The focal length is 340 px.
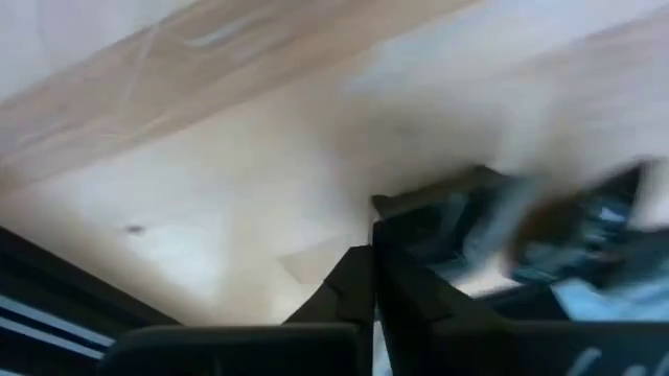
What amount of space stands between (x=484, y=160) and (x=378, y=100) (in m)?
0.049

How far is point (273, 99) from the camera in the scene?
101mm

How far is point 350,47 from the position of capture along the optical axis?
92mm

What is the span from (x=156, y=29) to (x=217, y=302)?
0.467 feet

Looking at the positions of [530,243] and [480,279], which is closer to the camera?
[530,243]

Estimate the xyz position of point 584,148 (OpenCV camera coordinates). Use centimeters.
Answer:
(9.2, -1.6, 12.5)

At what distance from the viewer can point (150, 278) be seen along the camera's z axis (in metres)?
0.160

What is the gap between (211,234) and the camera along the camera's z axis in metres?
0.141

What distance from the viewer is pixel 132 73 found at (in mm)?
91

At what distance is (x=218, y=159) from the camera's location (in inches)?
4.48

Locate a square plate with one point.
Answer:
(502, 235)

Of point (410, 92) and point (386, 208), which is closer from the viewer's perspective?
point (410, 92)

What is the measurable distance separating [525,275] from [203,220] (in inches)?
5.96

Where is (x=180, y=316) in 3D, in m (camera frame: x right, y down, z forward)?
(-0.088, 0.071, 0.189)

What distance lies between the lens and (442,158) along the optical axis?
122 millimetres

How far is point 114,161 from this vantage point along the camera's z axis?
0.111 meters

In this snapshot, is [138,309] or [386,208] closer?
[386,208]

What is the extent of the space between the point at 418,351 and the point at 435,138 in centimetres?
7.4
